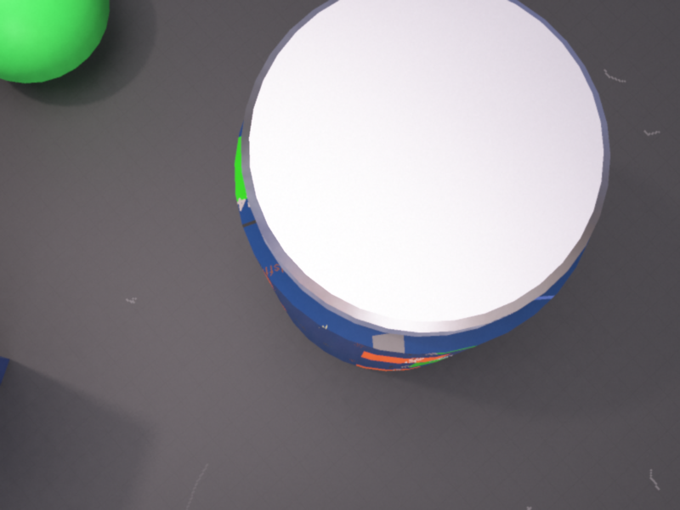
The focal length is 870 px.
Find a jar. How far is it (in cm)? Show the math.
Location: (419, 174)
Edges: (235, 185), (607, 185)
Size in pixels = 607 - 235 = 372 px
Real size: about 8.0 cm
Depth = focal length * real size / size in pixels = 870 * 8.0 / 372 = 18.7 cm
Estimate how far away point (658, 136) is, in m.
0.31
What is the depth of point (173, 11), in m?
0.32
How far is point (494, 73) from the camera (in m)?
0.18
